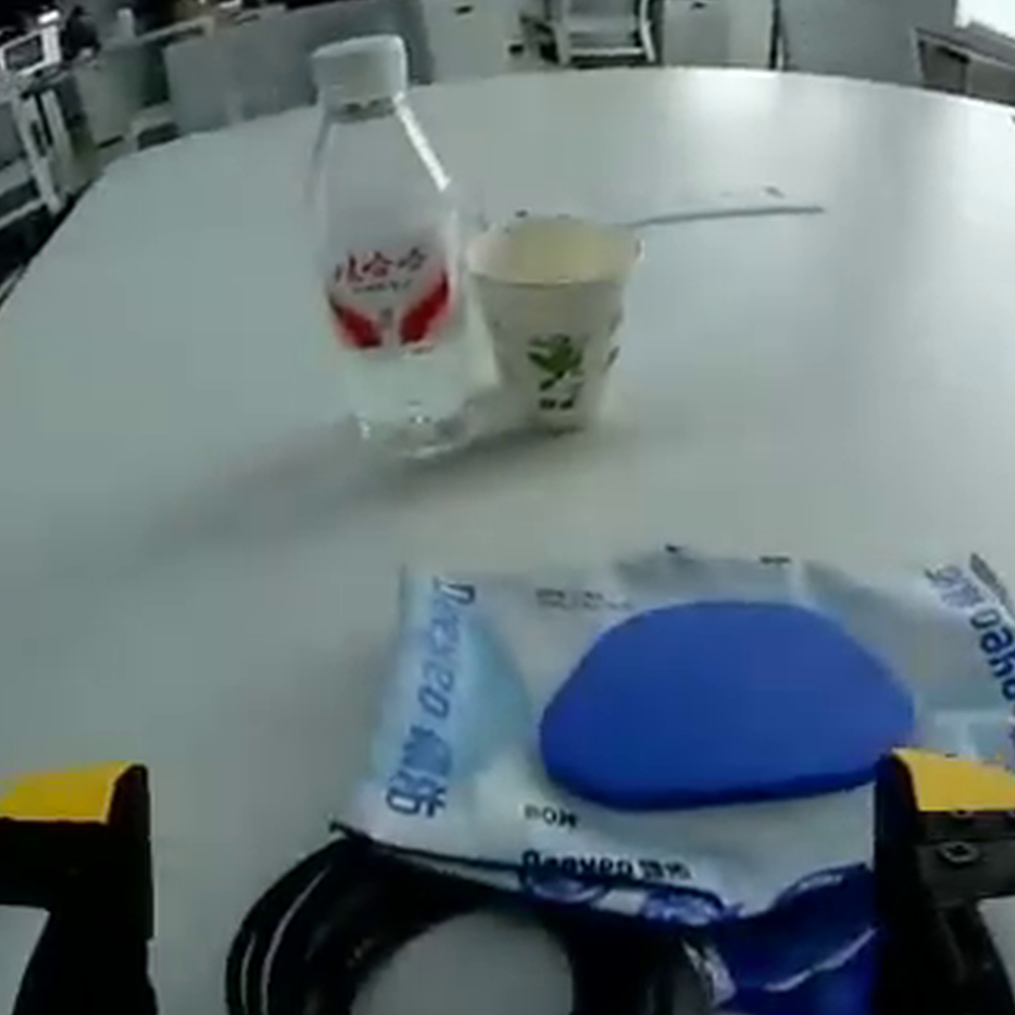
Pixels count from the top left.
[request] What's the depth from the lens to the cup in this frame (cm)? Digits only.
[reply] 27.5
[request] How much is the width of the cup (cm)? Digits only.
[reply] 5.9
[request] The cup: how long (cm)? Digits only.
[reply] 8.9
